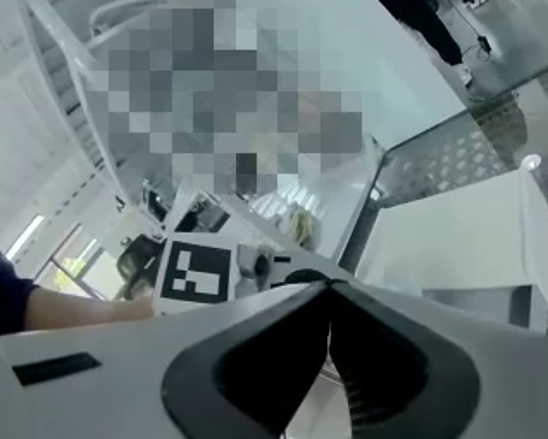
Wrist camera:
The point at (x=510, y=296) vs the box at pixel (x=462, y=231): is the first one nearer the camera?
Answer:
Yes
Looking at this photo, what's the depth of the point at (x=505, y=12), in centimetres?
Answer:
109.1 centimetres
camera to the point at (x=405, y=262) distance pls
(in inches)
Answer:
12.7 inches
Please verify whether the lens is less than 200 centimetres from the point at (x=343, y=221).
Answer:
Yes
